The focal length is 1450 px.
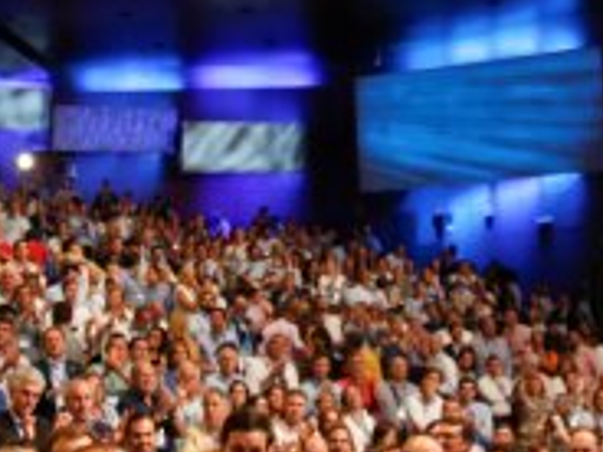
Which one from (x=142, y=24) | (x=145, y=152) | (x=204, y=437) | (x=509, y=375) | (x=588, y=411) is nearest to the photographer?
(x=204, y=437)

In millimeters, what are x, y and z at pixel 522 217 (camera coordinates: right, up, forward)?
(2729, 101, 17696)

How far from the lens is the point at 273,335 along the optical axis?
1053 cm

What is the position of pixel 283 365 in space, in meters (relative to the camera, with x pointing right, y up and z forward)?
(-0.12, -0.94, 9.82)

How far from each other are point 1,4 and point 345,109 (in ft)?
17.4

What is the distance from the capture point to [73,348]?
8813mm

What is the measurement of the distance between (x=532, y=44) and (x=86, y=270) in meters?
7.94

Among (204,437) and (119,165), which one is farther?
(119,165)

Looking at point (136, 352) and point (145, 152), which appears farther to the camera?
point (145, 152)

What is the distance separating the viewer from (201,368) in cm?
901

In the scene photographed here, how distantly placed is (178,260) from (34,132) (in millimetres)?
5645

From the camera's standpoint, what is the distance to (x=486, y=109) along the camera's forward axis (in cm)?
1735

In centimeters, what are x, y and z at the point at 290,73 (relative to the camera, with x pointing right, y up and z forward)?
(-14, 194, 1835)

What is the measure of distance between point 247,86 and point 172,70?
4.48 feet

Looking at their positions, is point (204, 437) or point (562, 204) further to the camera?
point (562, 204)

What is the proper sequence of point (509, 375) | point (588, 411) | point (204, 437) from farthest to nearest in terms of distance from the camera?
point (509, 375), point (588, 411), point (204, 437)

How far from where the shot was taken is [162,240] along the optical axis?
13997 mm

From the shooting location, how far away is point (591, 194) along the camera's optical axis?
56.4ft

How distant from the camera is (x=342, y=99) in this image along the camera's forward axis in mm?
18813

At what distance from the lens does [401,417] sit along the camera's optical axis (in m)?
9.72

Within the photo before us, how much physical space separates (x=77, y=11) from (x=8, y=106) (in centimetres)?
310

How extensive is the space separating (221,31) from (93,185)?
3.67m

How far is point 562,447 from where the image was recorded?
628 cm
